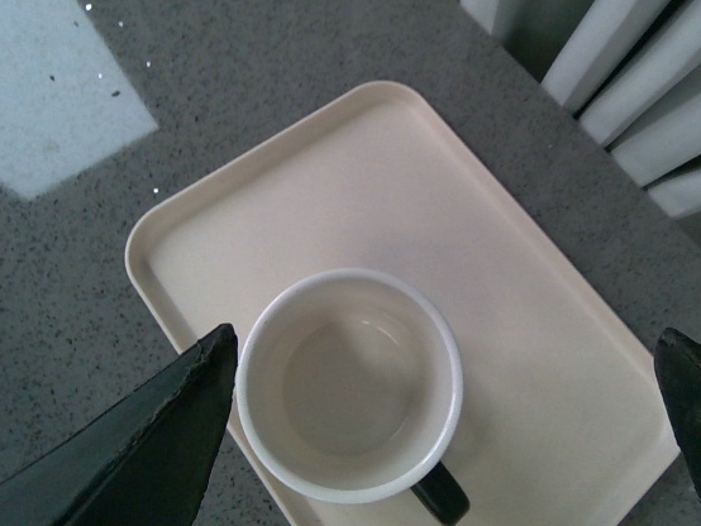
How much left-right adjustment before the fingers are lined up with the mug? I need it in cm.
Left 4.0 centimetres
vertical offset, wrist-cam image, gripper line to the mug
I need it in cm.
Down 15.2 centimetres
How far forward of the tool tip is the mug, along the tool axis? I need it in cm.
12.7 centimetres
